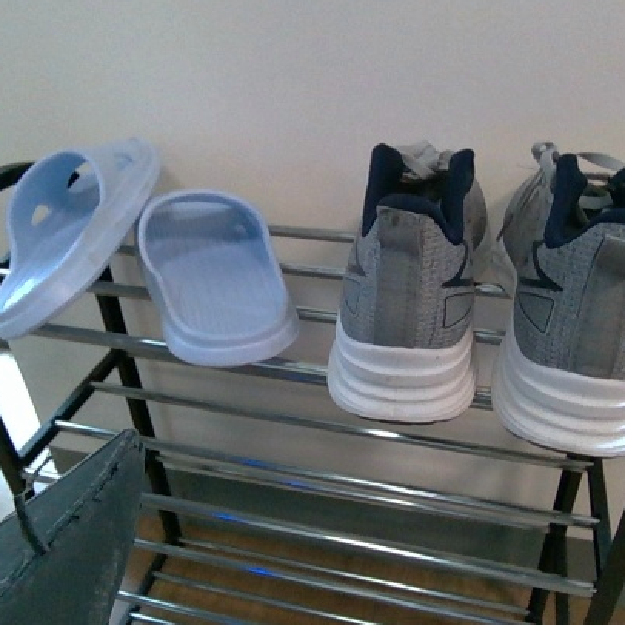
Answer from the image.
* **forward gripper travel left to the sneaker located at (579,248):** 17cm.
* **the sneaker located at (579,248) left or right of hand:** Right.
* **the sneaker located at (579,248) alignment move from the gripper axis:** Right by 9cm; down by 4cm.
